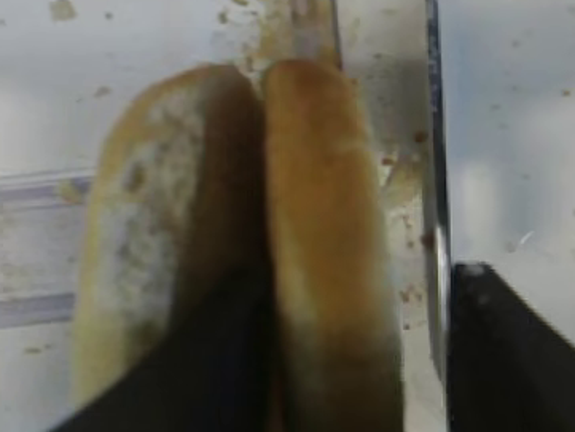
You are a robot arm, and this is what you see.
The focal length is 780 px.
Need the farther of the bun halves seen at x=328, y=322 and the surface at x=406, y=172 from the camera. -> the surface at x=406, y=172
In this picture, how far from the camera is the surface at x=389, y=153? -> 0.188 meters
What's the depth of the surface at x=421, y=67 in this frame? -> 0.180 meters
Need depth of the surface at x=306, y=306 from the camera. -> 0.101 meters
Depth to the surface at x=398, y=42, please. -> 0.178 meters
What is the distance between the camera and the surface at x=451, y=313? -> 0.113 meters
